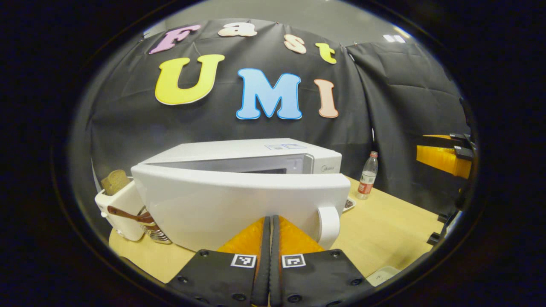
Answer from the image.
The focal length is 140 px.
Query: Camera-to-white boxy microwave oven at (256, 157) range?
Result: 0.238 m from the camera.
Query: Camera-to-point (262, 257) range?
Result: 0.069 m from the camera.
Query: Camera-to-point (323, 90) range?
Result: 0.740 m from the camera.
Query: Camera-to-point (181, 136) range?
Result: 0.493 m from the camera.
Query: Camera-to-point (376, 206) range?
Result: 0.421 m from the camera.
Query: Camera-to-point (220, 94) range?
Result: 0.524 m from the camera.
